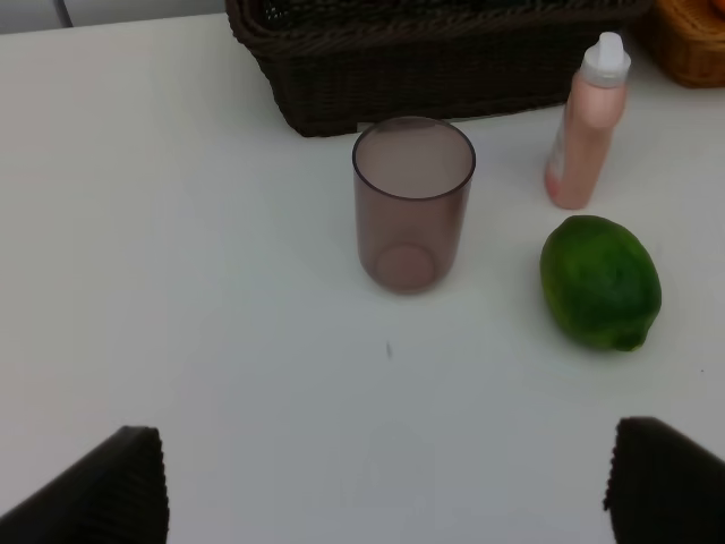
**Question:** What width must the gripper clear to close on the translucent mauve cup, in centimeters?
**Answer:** 6.6 centimetres

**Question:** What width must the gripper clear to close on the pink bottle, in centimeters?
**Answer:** 3.6 centimetres

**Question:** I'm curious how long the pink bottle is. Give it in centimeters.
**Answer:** 12.7 centimetres

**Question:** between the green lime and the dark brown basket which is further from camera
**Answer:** the dark brown basket

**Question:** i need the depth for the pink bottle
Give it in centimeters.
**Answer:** 44.8 centimetres

